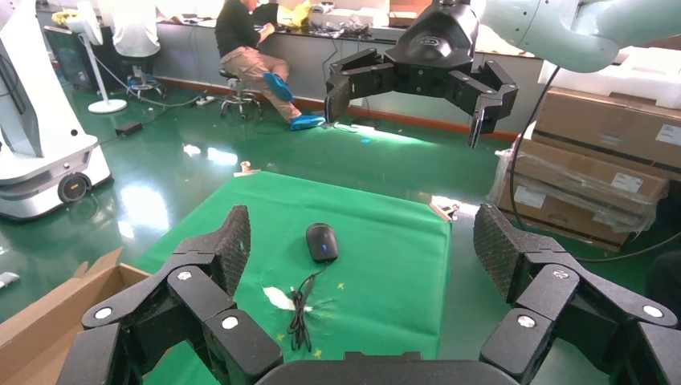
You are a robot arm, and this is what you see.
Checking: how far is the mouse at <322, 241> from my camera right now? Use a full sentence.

The range from the camera to the mouse at <322, 241> is 74.2 centimetres.

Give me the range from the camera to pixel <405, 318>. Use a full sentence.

Pixel <405, 318> lies at roughly 62.3 centimetres from the camera.

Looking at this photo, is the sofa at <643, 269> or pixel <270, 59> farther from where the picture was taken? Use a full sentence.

I don't see any sofa in this image.

